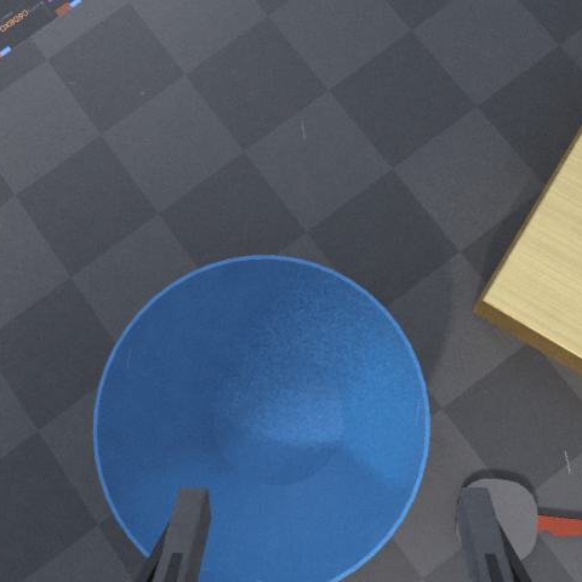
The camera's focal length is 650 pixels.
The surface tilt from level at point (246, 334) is 48°.
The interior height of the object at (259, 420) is 1.5 inches.
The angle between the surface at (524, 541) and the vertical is 90°.
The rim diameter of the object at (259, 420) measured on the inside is 3.7 inches.
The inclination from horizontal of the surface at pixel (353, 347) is 51°.
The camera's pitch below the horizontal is 78°.
